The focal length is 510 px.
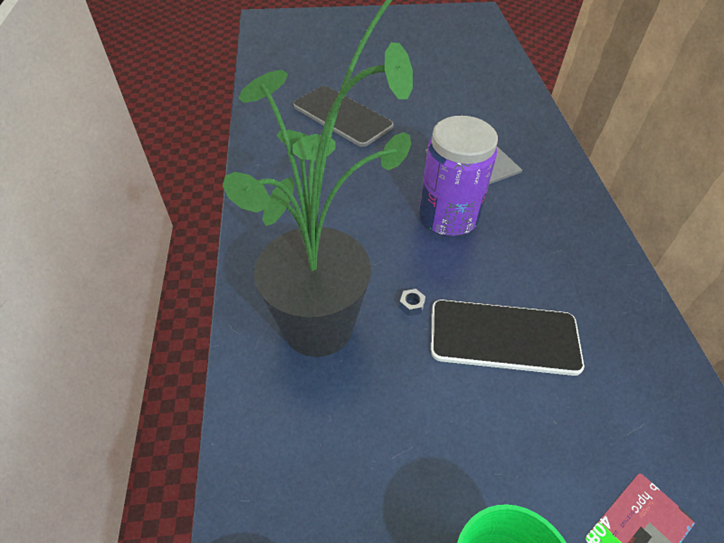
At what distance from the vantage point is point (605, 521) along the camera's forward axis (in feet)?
1.45

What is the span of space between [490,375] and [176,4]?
8.178ft

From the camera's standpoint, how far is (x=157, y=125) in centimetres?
179.4

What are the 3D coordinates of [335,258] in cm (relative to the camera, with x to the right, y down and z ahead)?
(-2.6, -1.3, 49.5)

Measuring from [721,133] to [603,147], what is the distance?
31.8cm

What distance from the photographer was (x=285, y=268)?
19.14 inches

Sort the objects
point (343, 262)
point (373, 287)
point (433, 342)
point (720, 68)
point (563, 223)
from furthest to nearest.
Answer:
point (720, 68), point (563, 223), point (373, 287), point (433, 342), point (343, 262)

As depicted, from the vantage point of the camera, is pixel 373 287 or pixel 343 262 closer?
pixel 343 262

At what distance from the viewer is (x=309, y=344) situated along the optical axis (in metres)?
0.51

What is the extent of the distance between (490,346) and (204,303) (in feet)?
3.11

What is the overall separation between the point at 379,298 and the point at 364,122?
0.33 metres

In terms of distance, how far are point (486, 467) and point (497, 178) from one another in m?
0.40

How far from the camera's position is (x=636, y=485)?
46.1cm

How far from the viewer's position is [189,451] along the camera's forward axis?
1.08 m

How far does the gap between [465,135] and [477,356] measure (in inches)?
9.50

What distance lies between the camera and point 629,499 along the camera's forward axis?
0.45 m

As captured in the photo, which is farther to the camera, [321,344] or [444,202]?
[444,202]

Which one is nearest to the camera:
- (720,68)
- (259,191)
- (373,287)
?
(259,191)

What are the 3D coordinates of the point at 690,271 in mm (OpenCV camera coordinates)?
(537, -1, 840)

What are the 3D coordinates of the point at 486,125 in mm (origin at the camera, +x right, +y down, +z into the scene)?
(141, -165, 582)

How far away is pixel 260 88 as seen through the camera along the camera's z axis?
41.5 centimetres

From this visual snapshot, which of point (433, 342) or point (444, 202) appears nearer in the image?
point (433, 342)

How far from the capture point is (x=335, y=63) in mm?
909
